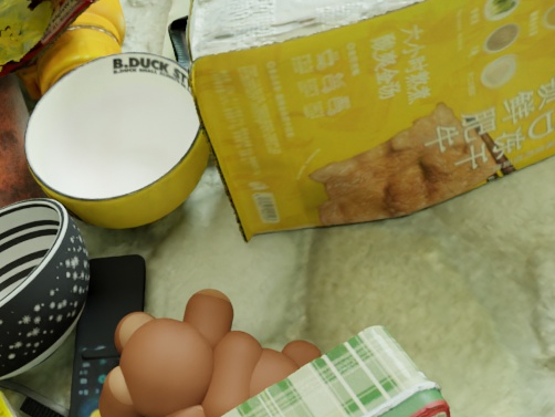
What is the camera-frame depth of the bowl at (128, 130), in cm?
64.7
